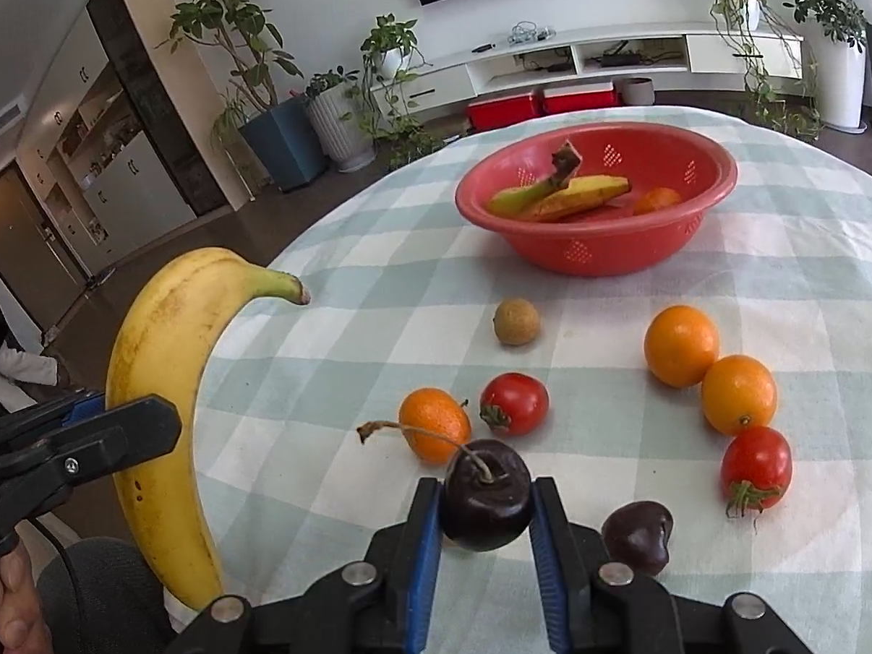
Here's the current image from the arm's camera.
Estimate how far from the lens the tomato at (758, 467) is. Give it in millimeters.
138 mm.
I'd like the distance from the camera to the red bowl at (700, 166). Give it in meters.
0.259 m.
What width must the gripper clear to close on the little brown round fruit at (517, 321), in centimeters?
2.6 cm.
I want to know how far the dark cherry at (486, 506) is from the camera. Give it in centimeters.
10.7 cm.
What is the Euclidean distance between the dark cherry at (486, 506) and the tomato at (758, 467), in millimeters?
104 mm.
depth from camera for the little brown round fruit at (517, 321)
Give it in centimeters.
23.8 cm.
